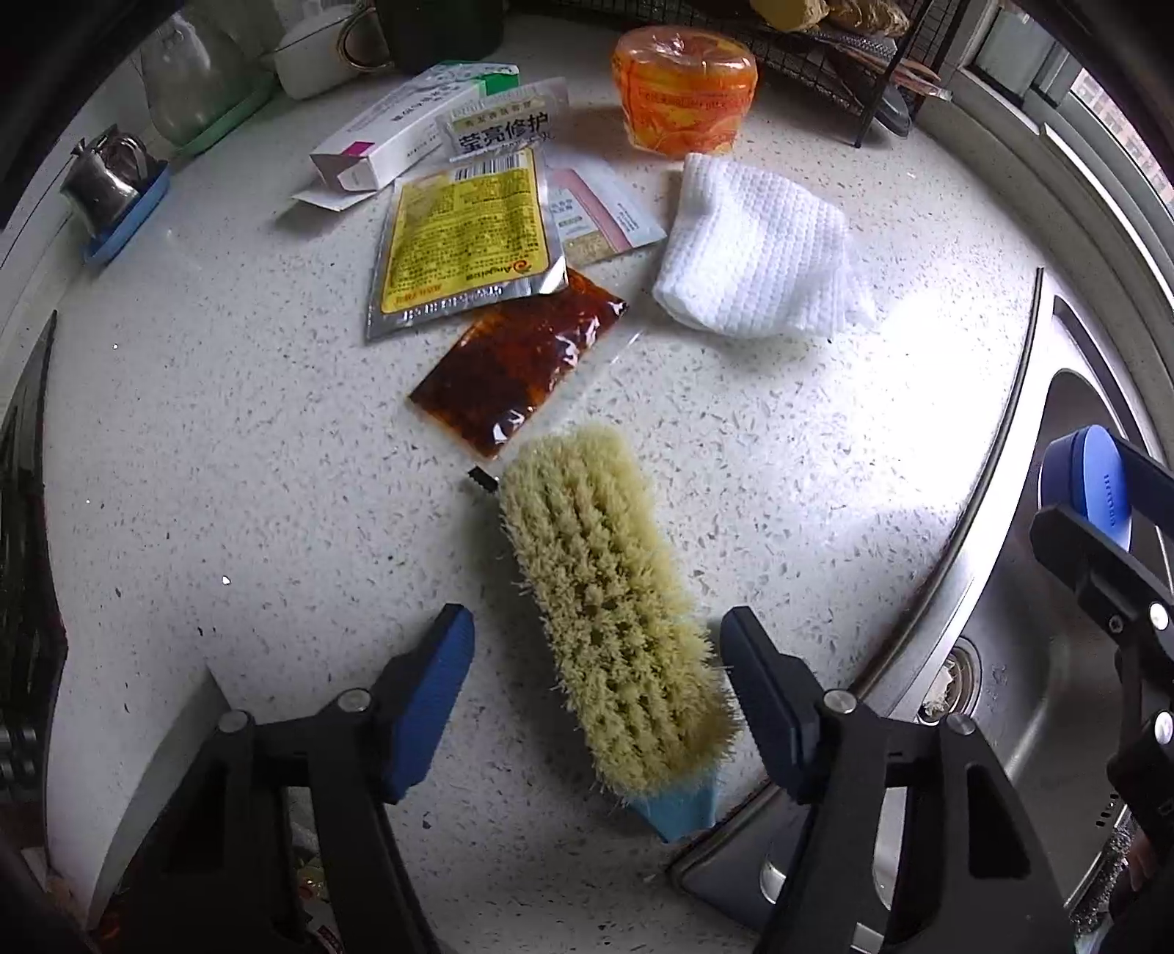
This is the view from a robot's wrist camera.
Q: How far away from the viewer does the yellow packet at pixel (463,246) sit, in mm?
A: The camera is 142 millimeters from the yellow packet at pixel (463,246).
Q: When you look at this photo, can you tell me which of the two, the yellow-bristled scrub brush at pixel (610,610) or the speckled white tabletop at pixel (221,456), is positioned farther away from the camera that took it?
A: The more distant is the speckled white tabletop.
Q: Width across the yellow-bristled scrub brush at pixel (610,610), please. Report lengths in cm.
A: The yellow-bristled scrub brush at pixel (610,610): about 3.3 centimeters.
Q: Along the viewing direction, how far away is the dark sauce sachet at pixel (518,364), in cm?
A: Roughly 13.4 centimeters.
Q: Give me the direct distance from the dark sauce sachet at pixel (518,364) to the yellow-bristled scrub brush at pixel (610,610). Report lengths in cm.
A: Approximately 7.9 centimeters.
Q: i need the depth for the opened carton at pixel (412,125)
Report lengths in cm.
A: Estimated at 14.2 centimeters.
